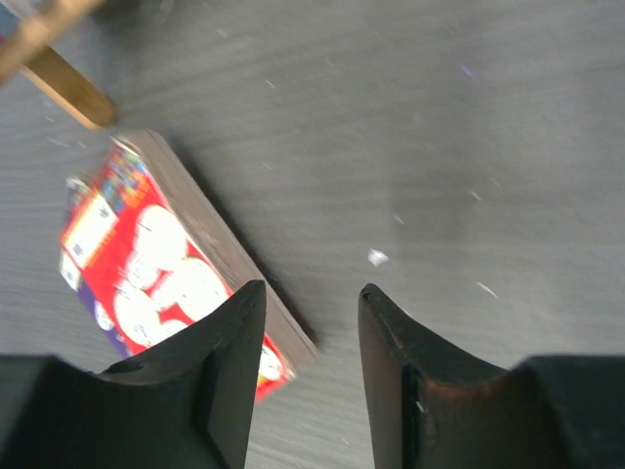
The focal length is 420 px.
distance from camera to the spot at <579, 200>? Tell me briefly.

I'd say 19.6 cm.

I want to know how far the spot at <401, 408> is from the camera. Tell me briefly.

The camera is 7.0 cm from the spot at <401, 408>.

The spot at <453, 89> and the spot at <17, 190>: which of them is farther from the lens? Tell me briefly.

My answer is the spot at <17, 190>.

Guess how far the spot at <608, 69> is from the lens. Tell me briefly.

I'd estimate 18.2 cm.

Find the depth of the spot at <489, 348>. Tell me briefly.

Its depth is about 22.9 cm.

